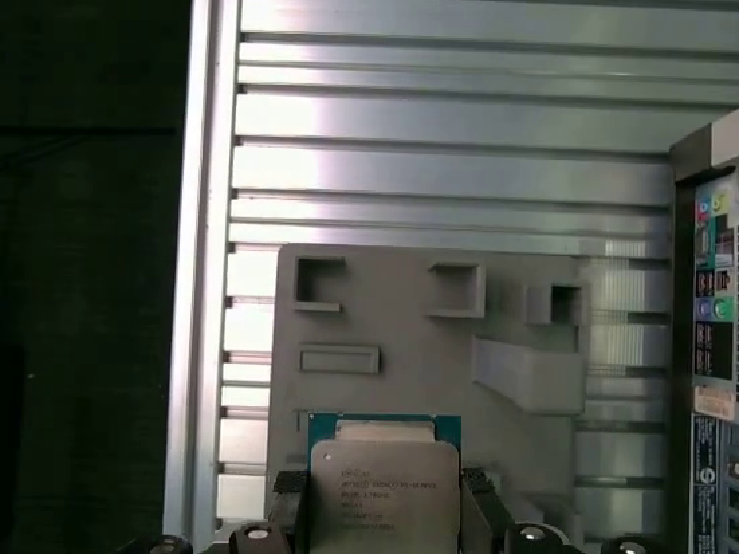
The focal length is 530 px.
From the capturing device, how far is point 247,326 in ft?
1.266

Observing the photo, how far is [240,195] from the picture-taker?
1.291 ft

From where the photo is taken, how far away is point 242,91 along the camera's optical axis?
15.77 inches

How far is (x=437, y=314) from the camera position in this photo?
1.137 feet

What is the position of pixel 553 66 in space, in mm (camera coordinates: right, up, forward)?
(138, 158, 403)

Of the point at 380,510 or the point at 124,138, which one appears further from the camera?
the point at 124,138

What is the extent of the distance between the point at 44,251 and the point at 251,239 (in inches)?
42.22

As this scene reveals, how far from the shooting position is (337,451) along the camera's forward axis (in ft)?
0.495

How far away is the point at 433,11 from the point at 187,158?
0.708ft

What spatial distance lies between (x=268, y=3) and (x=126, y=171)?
97.5 centimetres

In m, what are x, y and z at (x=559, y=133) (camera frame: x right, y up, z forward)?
(0.141, 0.107, 0.401)

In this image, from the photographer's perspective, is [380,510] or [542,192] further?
[542,192]

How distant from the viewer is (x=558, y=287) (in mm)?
354

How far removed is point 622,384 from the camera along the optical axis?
1.283ft

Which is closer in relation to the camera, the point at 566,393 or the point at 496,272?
the point at 566,393

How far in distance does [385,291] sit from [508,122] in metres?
0.157

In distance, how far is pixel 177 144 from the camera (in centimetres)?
124.7

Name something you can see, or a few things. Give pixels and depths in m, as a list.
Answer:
- computer case (736, 360): 0.335 m
- grey plastic fixture (435, 345): 0.382 m
- slatted metal table (462, 90): 0.401 m
